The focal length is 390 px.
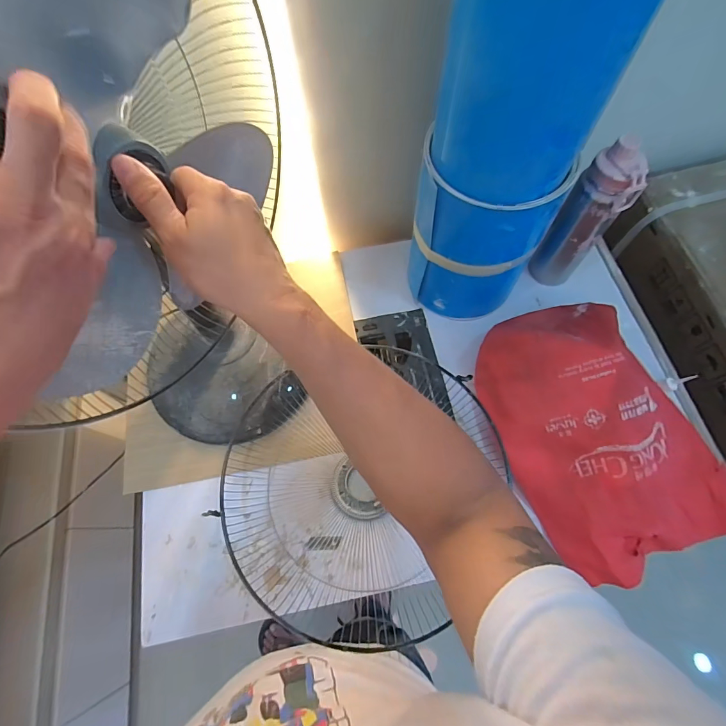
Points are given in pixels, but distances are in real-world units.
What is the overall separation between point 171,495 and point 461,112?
648 millimetres

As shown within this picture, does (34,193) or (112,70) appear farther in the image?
(112,70)

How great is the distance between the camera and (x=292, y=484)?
61.3 centimetres

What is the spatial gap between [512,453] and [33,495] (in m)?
1.112

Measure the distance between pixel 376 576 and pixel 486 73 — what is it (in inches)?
24.58

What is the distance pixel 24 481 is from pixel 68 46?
1085 mm

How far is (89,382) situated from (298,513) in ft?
1.211

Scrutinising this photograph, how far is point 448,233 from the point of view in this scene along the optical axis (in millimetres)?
549

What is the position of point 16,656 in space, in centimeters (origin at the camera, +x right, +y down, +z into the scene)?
(-73.5, 62.4, 83.6)

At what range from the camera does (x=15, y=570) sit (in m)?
0.876

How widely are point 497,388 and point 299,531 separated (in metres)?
0.367

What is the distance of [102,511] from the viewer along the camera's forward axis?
45.19 inches

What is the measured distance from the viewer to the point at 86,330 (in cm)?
31.2

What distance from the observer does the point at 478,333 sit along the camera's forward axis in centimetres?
71.0

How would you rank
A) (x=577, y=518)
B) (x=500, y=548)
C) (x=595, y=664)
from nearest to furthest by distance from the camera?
(x=595, y=664) < (x=500, y=548) < (x=577, y=518)

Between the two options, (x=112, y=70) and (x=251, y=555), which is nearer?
(x=112, y=70)

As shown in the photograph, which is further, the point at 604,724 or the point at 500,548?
the point at 500,548

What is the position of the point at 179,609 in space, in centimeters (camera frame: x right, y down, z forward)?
(-25.6, 34.5, 54.9)

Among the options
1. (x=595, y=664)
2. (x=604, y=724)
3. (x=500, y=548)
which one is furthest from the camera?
(x=500, y=548)

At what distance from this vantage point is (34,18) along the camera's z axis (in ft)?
0.720

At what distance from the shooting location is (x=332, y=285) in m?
0.721

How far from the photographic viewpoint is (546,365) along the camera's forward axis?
569 mm

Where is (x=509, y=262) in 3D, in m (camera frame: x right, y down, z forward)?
(0.215, -0.147, 0.579)
